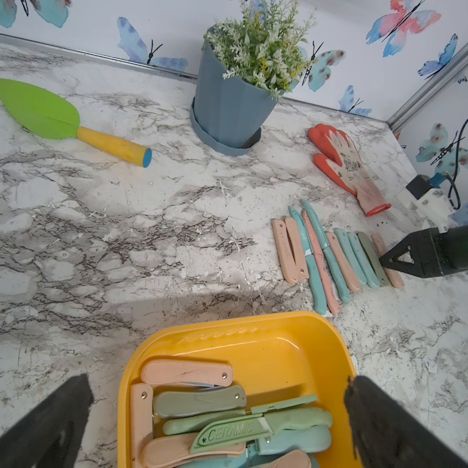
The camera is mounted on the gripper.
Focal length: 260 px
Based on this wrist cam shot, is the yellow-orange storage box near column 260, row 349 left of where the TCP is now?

No

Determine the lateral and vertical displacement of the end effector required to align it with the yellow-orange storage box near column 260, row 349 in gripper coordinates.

The gripper should go 5.8 centimeters to the right and 17.4 centimeters down.

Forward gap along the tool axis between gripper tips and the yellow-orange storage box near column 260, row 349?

17.1 centimeters in the pointing direction.

